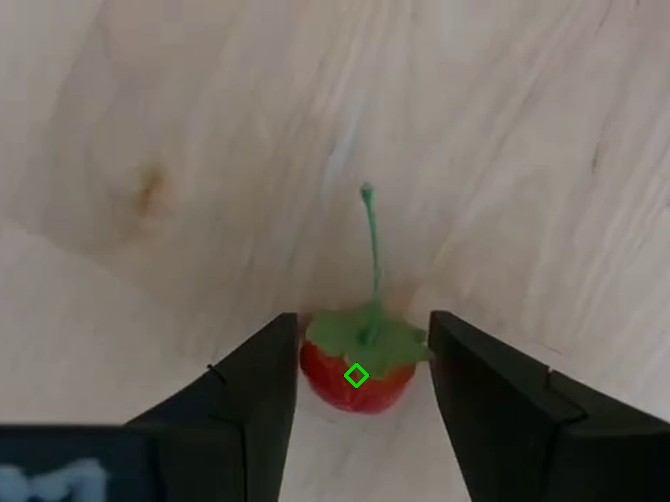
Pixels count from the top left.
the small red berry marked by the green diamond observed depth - 10.3 cm
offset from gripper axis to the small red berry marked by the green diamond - 0.2 cm to the left, then 0.7 cm down
